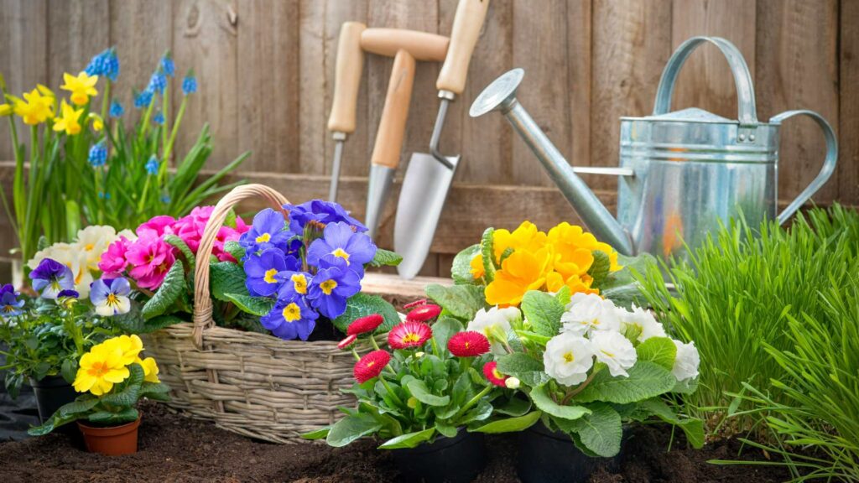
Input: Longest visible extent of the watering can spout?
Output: 0.24 metres.
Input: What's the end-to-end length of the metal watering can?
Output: 0.40 metres.
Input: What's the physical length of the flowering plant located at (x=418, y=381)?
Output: 0.17 metres.
